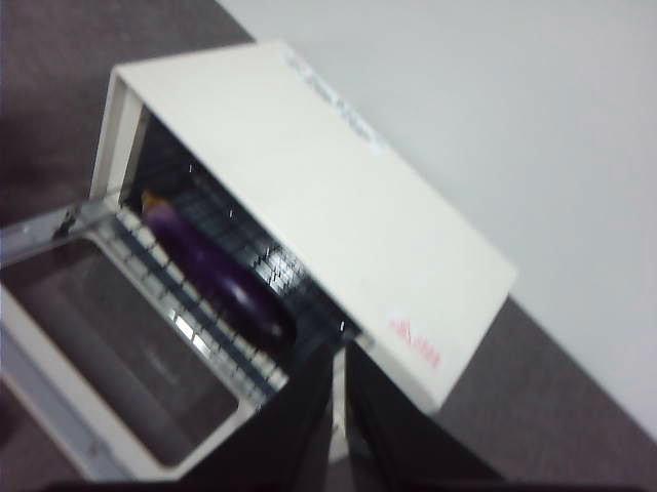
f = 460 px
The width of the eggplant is 1.8 inches.
